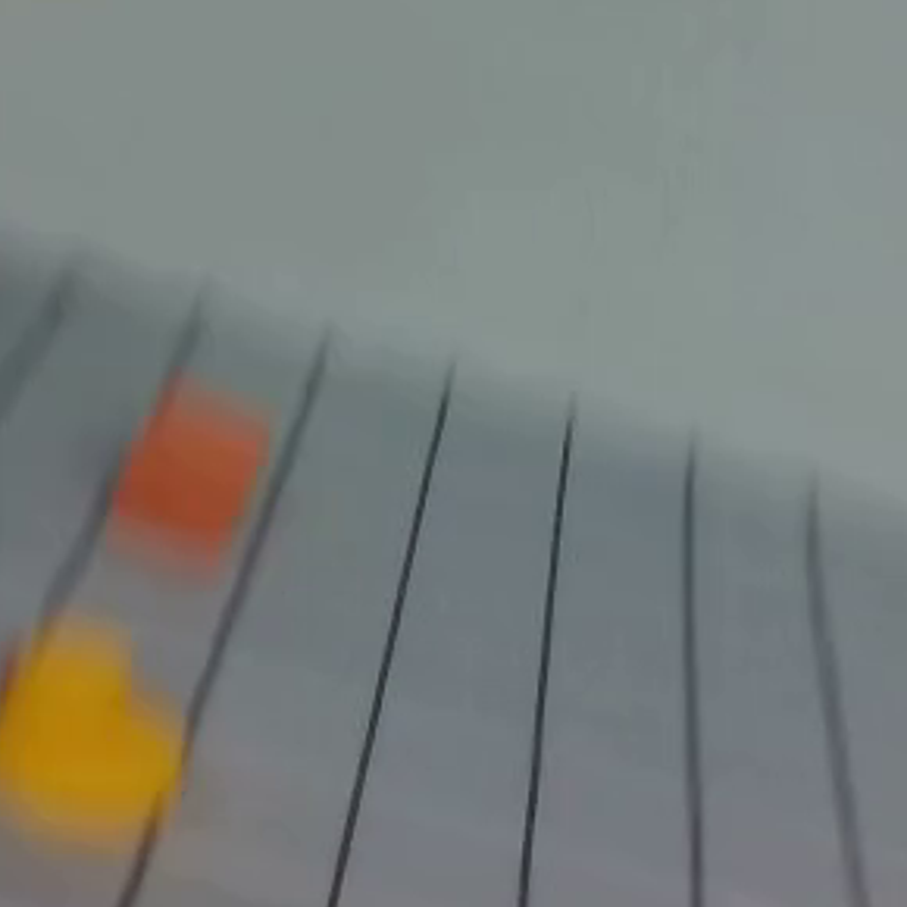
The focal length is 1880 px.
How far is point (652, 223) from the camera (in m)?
0.620
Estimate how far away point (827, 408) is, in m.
0.652
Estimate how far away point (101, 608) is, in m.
0.496
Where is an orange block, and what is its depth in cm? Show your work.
Pixel: (192, 467)
Edge pixels: (161, 540), (222, 399)
Size in pixels = √((222 - 161)² + (540 - 399)²) = 154 px
Physical size ≈ 4.3 cm
Depth = focal length × physical size / size in pixels = 1880 × 4.3 / 154 = 52.5 cm
